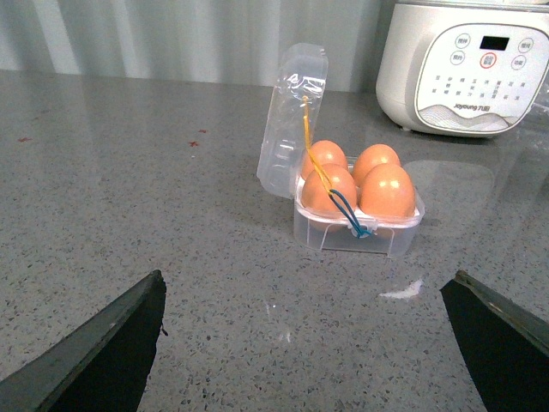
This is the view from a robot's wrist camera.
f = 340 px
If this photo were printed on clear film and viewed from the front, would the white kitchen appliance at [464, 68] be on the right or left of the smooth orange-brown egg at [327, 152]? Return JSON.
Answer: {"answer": "right"}
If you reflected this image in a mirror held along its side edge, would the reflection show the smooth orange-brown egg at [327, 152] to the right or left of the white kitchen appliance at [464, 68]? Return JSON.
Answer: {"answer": "right"}
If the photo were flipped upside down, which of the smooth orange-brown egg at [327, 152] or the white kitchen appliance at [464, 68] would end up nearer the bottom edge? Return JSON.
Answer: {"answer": "the white kitchen appliance"}
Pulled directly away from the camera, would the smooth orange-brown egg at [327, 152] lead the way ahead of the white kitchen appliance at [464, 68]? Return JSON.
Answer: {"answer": "no"}
